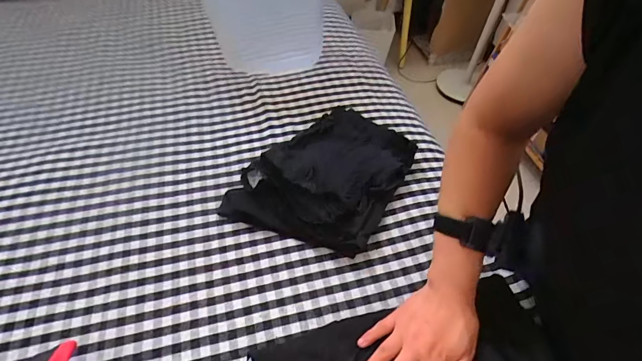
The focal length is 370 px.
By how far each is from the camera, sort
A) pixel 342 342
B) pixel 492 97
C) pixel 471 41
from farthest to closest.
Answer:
pixel 471 41, pixel 342 342, pixel 492 97

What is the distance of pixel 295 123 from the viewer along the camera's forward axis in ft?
2.38

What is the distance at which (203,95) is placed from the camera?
785mm

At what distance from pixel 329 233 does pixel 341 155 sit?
0.14 metres

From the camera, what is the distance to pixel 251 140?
689 mm

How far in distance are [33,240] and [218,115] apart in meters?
0.37

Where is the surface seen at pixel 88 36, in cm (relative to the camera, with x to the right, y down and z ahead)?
(-58.0, -36.0, 91.3)

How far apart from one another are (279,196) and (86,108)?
490mm

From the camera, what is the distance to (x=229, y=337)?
458 mm

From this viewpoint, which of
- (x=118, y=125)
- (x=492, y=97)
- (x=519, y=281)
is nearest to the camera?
(x=492, y=97)

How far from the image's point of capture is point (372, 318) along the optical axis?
0.47 meters

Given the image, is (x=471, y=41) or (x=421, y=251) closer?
(x=421, y=251)

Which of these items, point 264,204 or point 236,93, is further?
point 236,93

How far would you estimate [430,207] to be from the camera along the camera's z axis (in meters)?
0.59

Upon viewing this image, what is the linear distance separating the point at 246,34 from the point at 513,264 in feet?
2.35

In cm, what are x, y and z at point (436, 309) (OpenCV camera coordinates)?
(13.3, 14.8, 42.1)

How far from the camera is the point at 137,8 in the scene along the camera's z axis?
0.97 meters

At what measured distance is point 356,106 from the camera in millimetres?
758

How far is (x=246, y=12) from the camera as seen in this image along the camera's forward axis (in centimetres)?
76.0

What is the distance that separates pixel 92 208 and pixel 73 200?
0.122 feet

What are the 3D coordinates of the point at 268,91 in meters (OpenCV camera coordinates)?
(-0.114, -0.192, 0.791)

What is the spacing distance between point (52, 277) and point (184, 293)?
185 mm

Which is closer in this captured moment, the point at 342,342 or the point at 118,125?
the point at 342,342
